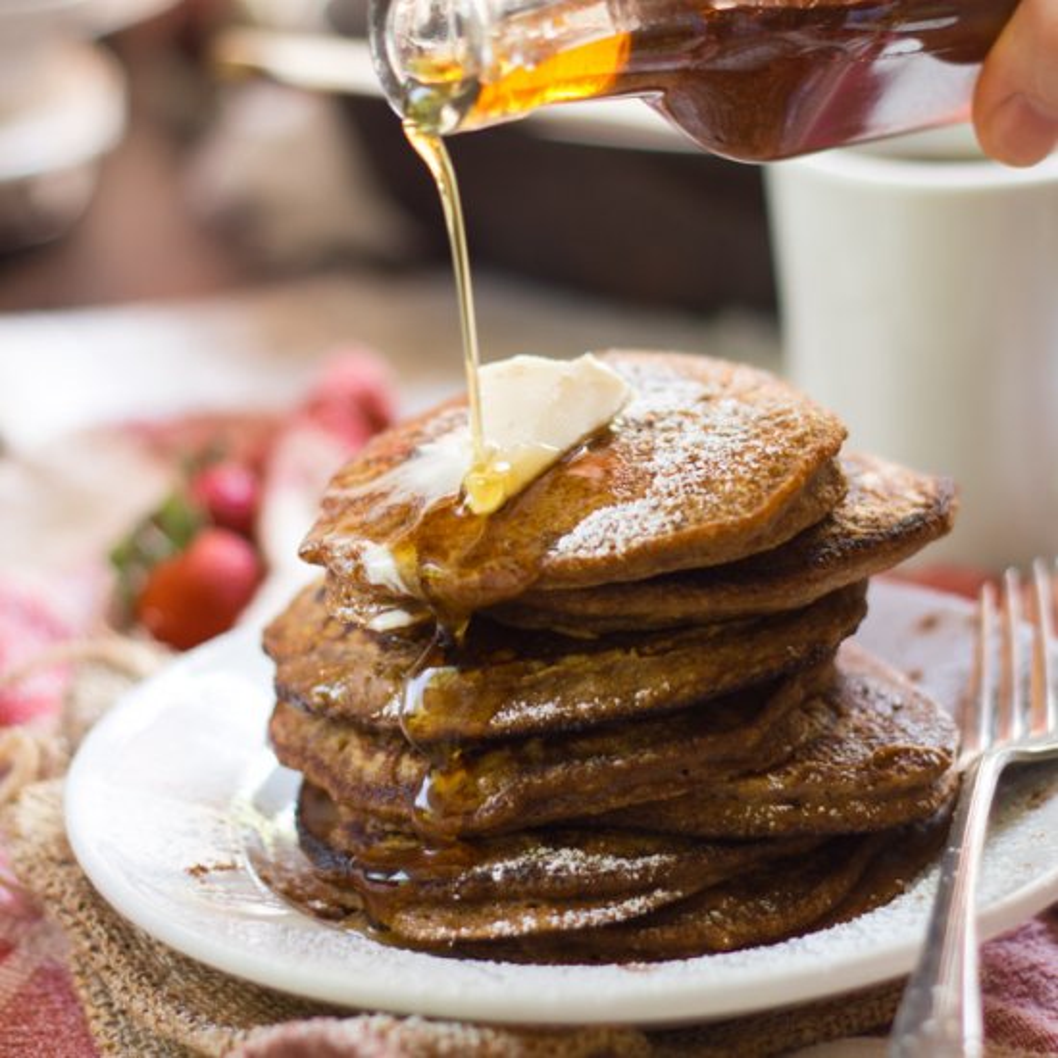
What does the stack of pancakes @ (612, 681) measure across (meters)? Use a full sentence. To grasp the stack of pancakes @ (612, 681), the gripper must open about 0.116 meters.
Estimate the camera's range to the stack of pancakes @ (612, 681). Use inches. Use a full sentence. The range from the camera to the stack of pancakes @ (612, 681) is 16.9 inches.
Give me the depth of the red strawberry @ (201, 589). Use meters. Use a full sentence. Relative to the camera, the red strawberry @ (201, 589) sits at a depth of 0.641 meters.
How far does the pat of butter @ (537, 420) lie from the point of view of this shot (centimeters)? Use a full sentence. The estimated depth of the pat of butter @ (537, 420) from the camera is 45.1 centimeters.
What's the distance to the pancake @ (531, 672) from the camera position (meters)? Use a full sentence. The depth of the pancake @ (531, 672) is 0.435 meters.
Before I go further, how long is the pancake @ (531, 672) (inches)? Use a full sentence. Measured along its longest side, the pancake @ (531, 672) is about 3.8 inches.
